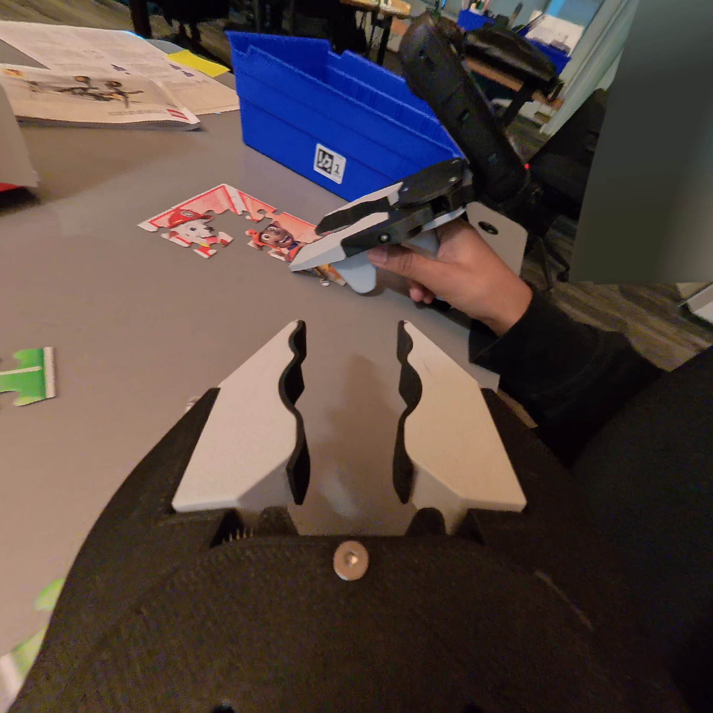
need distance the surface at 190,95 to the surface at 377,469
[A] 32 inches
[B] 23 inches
[B]
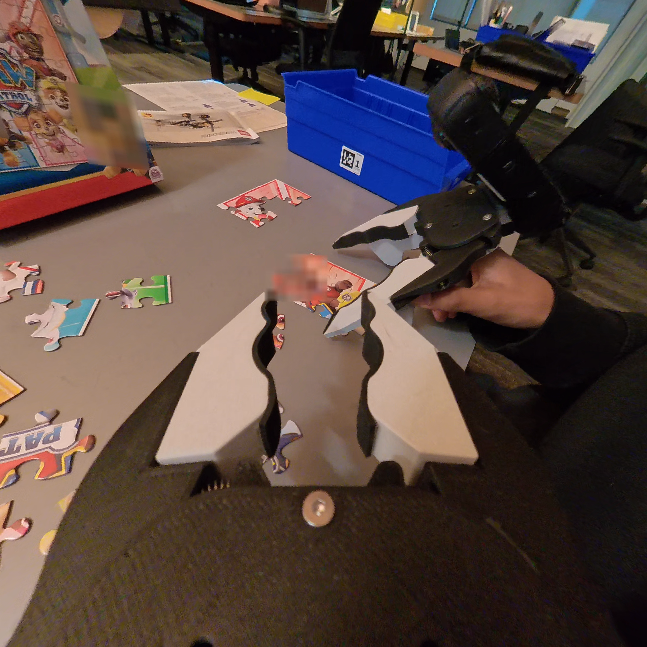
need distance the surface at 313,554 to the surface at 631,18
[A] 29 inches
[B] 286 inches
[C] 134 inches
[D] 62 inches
[B]
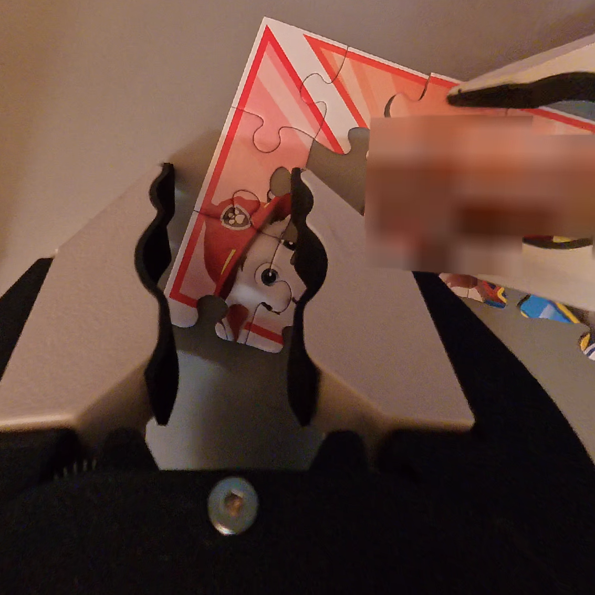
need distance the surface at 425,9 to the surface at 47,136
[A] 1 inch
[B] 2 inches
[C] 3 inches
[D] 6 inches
[D]
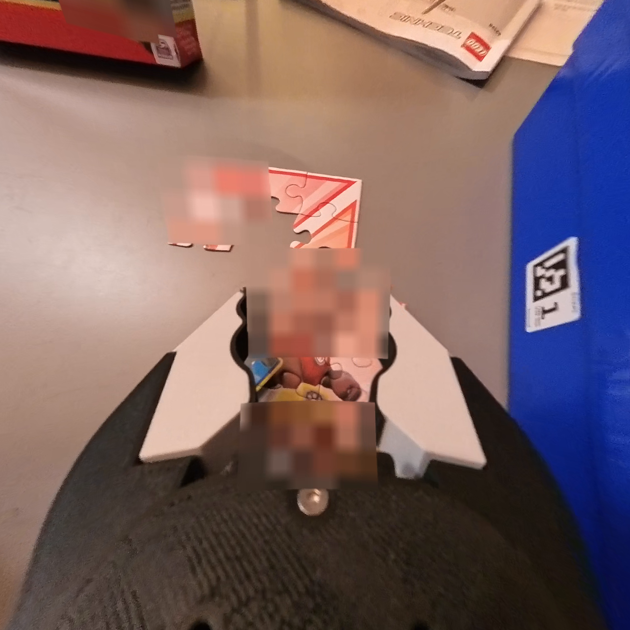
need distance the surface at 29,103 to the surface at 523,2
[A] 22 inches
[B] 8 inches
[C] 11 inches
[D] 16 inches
[D]
